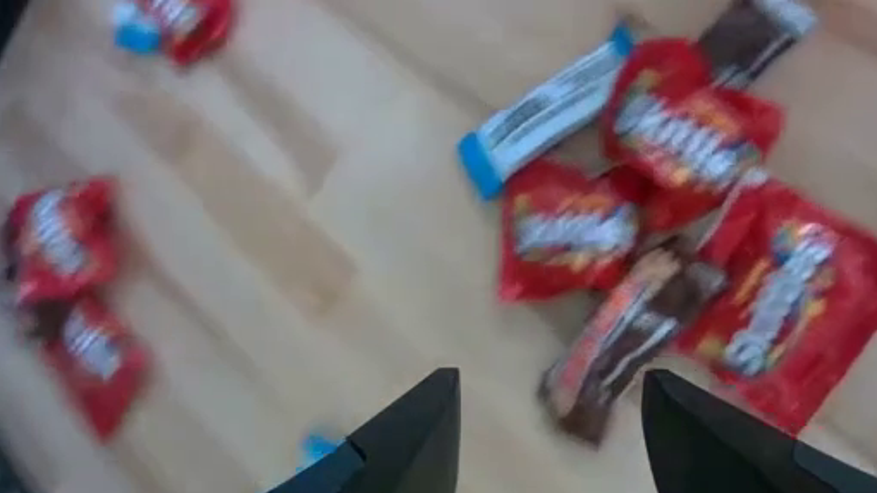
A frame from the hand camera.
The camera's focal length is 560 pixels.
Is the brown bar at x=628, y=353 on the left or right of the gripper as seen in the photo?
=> right
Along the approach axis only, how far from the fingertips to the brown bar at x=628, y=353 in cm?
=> ~10.9 centimetres
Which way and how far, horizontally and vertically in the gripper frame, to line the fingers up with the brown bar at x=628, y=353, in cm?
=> right 3.6 centimetres, down 4.2 centimetres
